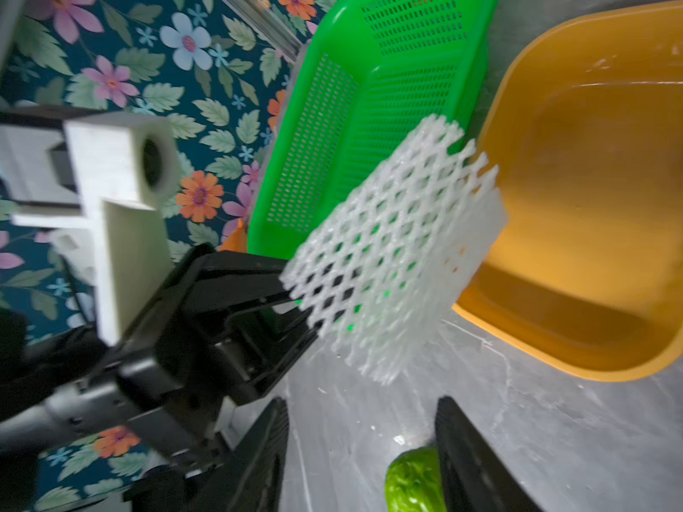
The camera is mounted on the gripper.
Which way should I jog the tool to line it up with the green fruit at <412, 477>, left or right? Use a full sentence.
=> Aligning the TCP with the green fruit at <412, 477> requires a shift to the right.
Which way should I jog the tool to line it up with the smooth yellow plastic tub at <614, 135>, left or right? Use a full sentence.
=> Aligning the TCP with the smooth yellow plastic tub at <614, 135> requires a shift to the right.
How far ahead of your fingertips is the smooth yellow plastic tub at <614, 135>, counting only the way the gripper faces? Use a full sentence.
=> In the pointing direction, the distance still to close between the jaws and the smooth yellow plastic tub at <614, 135> is 203 millimeters.
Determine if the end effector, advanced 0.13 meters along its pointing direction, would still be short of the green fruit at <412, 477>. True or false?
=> False
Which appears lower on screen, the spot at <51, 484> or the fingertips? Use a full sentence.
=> The spot at <51, 484> is lower in the 2D image.
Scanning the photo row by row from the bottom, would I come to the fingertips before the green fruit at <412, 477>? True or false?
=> False.
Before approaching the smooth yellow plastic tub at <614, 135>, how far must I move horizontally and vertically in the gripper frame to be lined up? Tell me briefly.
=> It's 225 millimeters right and 59 millimeters up.
